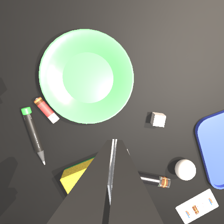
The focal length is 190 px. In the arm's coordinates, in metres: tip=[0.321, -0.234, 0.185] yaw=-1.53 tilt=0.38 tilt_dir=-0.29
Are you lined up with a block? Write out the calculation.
Block: at (158, 119)
Spot straight below the gripper: (108, 93)
Offset right in the image ~ 0.086 m
Offset up in the image ~ -0.049 m
Image right, in the arm's axes = (cos(yaw), sin(yaw)) = (cos(-1.53), sin(-1.53)) = (0.041, -0.999)
Image up, in the arm's axes = (-sin(yaw), cos(yaw)) = (0.999, 0.041)
Move = offset right * image right + offset up * image up = 0.086 * (0.041, -0.999) + (-0.049) * (0.999, 0.041) = (-0.045, -0.088) m
Target = tip + move = (0.321, -0.234) + (-0.045, -0.088) = (0.276, -0.322) m
Length of the move = sqrt((-0.045)**2 + (-0.088)**2) = 0.099 m
Lined up (within 0.02 m)? 0.099 >= 0.02, so no
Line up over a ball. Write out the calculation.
Ball: at (185, 169)
Spot straight below the gripper: (108, 93)
Offset right in the image ~ 0.137 m
Offset up in the image ~ -0.144 m
Image right, in the arm's axes = (cos(yaw), sin(yaw)) = (cos(-1.53), sin(-1.53)) = (0.041, -0.999)
Image up, in the arm's axes = (-sin(yaw), cos(yaw)) = (0.999, 0.041)
Move = offset right * image right + offset up * image up = 0.137 * (0.041, -0.999) + (-0.144) * (0.999, 0.041) = (-0.138, -0.143) m
Target = tip + move = (0.321, -0.234) + (-0.138, -0.143) = (0.183, -0.377) m
Length of the move = sqrt((-0.138)**2 + (-0.143)**2) = 0.199 m
Lined up before moving (within 0.02 m)? 0.199 >= 0.02, so no
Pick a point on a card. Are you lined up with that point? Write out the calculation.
Card: at (197, 206)
Spot straight below the gripper: (108, 93)
Offset right in the image ~ 0.184 m
Offset up in the image ~ -0.258 m
Image right, in the arm's axes = (cos(yaw), sin(yaw)) = (cos(-1.53), sin(-1.53)) = (0.041, -0.999)
Image up, in the arm's axes = (-sin(yaw), cos(yaw)) = (0.999, 0.041)
Move = offset right * image right + offset up * image up = 0.184 * (0.041, -0.999) + (-0.258) * (0.999, 0.041) = (-0.250, -0.194) m
Target = tip + move = (0.321, -0.234) + (-0.250, -0.194) = (0.071, -0.428) m
Length of the move = sqrt((-0.250)**2 + (-0.194)**2) = 0.316 m
Lined up (within 0.02 m)? 0.316 >= 0.02, so no
